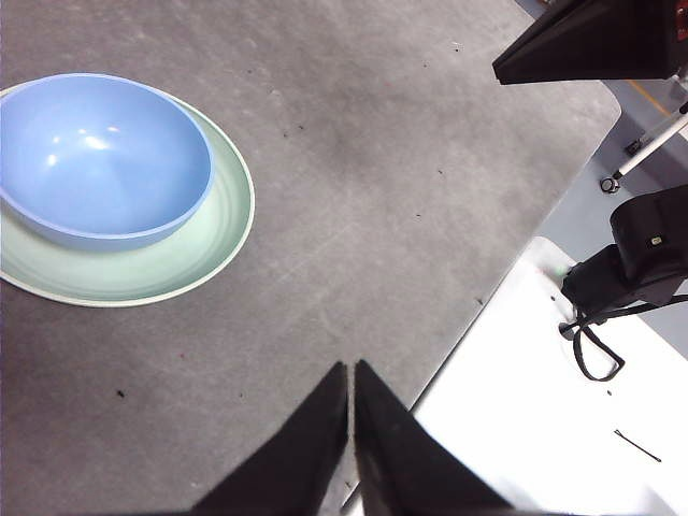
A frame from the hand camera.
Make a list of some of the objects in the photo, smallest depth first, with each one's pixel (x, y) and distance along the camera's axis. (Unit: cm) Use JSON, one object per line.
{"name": "light green plate", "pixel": [169, 268], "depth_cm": 35.6}
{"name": "blue bowl", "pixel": [88, 161], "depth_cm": 36.4}

